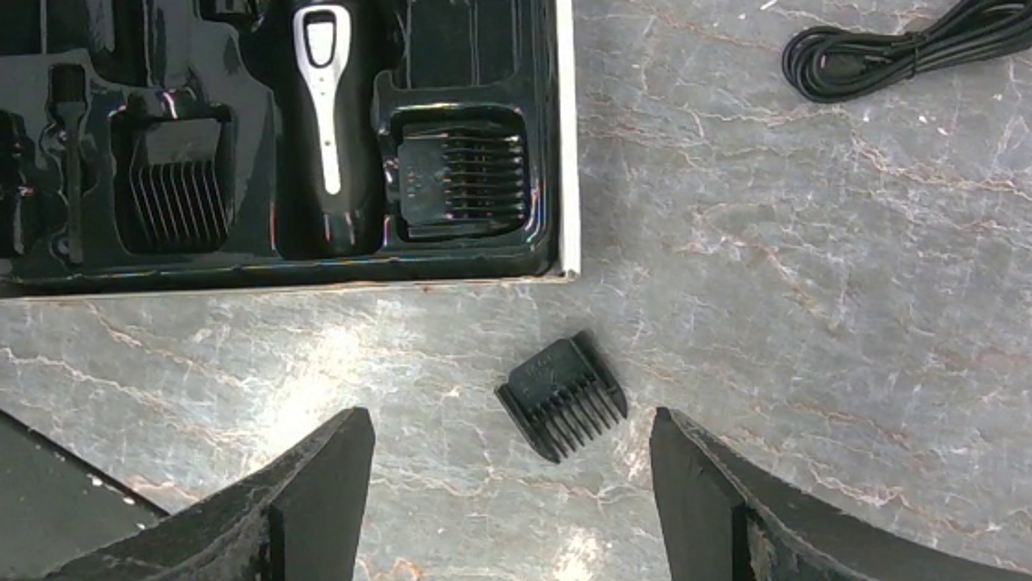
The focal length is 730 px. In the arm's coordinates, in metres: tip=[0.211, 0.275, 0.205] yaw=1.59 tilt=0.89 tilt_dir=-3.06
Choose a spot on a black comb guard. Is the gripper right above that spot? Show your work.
Black comb guard: at (563, 398)
Going straight down, the gripper lands at: (546, 379)
Error right in the image ≈ 0.007 m
Error up in the image ≈ -0.008 m
Image right, in the arm's axes = (cos(yaw), sin(yaw)) = (cos(1.59), sin(1.59)) = (-0.019, 1.000)
Image up, in the arm's axes = (-sin(yaw), cos(yaw)) = (-1.000, -0.019)
Move = error right × image right + error up × image up = 0.007 × (-0.019, 1.000) + (-0.008) × (-1.000, -0.019) = (0.008, 0.007) m
New position = tip + move = (0.211, 0.275) + (0.008, 0.007) = (0.219, 0.282) m
Length of the move = √(0.008² + 0.007²) = 0.011 m
Lined up (within 0.02 m)? 0.011 < 0.02, so yes
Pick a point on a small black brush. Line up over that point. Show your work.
Small black brush: at (69, 78)
Going straight down, the gripper lands at: (546, 379)
Error right in the image ≈ -0.198 m
Error up in the image ≈ 0.130 m
Image right, in the arm's axes = (cos(yaw), sin(yaw)) = (cos(1.59), sin(1.59)) = (-0.019, 1.000)
Image up, in the arm's axes = (-sin(yaw), cos(yaw)) = (-1.000, -0.019)
Move = error right × image right + error up × image up = -0.198 × (-0.019, 1.000) + 0.130 × (-1.000, -0.019) = (-0.126, -0.200) m
New position = tip + move = (0.211, 0.275) + (-0.126, -0.200) = (0.085, 0.075) m
Length of the move = √((-0.126)² + (-0.200)²) = 0.236 m
Lined up to begin with (within 0.02 m)? 0.236 ≥ 0.02, so no
